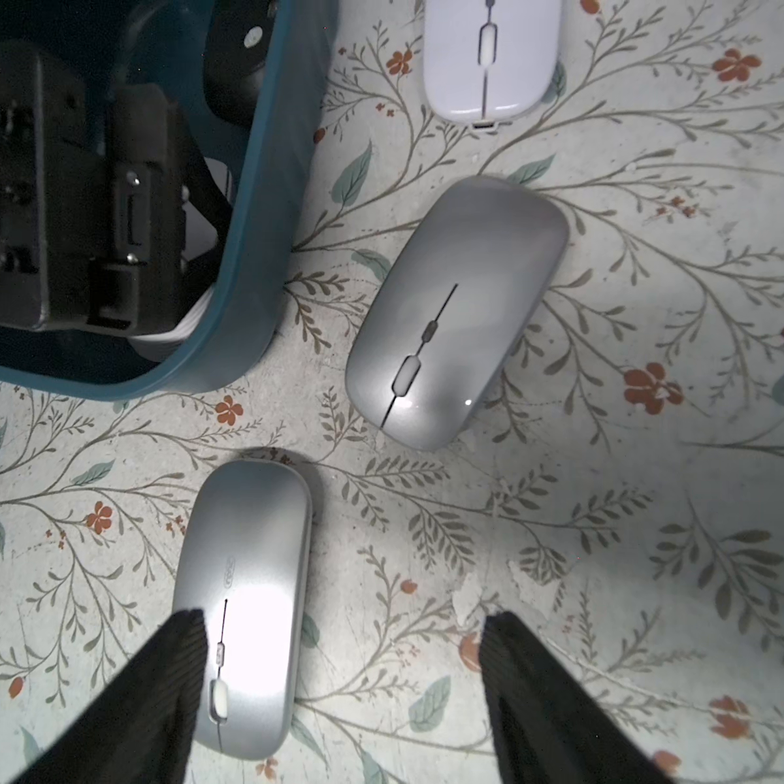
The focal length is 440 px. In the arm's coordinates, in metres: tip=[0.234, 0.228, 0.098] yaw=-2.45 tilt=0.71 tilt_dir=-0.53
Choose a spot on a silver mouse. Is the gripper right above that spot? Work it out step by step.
Silver mouse: at (240, 603)
Spot straight below the gripper: (415, 561)
Error right in the image ≈ -0.067 m
Error up in the image ≈ -0.015 m
Image right, in the arm's axes = (cos(yaw), sin(yaw)) = (cos(-2.45), sin(-2.45)) = (-0.770, -0.638)
Image up, in the arm's axes = (-sin(yaw), cos(yaw)) = (0.638, -0.770)
Move = error right × image right + error up × image up = -0.067 × (-0.770, -0.638) + (-0.015) × (0.638, -0.770) = (0.042, 0.054) m
Target = tip + move = (0.234, 0.228) + (0.042, 0.054) = (0.276, 0.282) m
Distance to move = √(0.042² + 0.054²) = 0.068 m
Lined up (within 0.02 m)? 0.068 ≥ 0.02, so no
